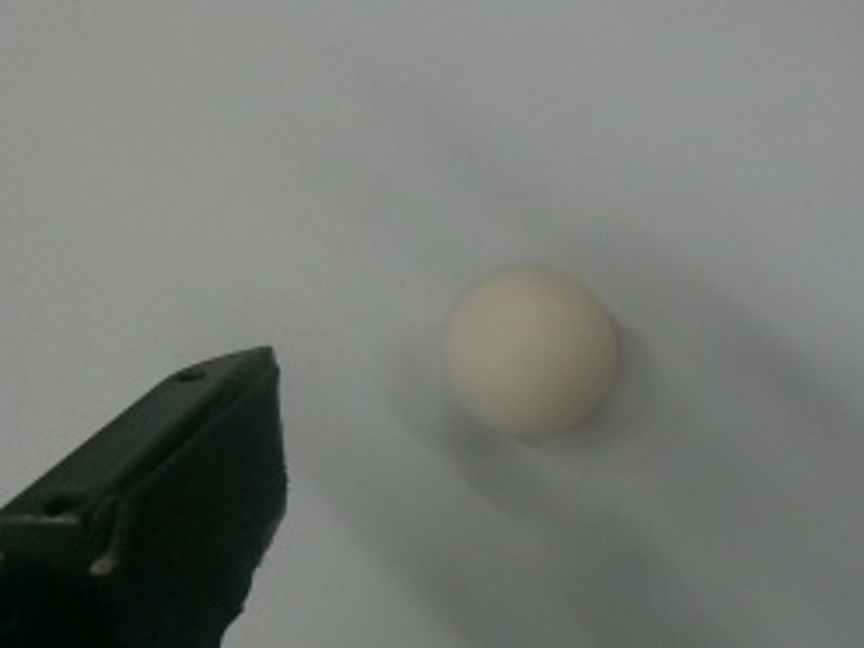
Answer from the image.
The real width of the cream-white ball is roughly 3.8 cm.
The cream-white ball lies at roughly 16.6 cm from the camera.
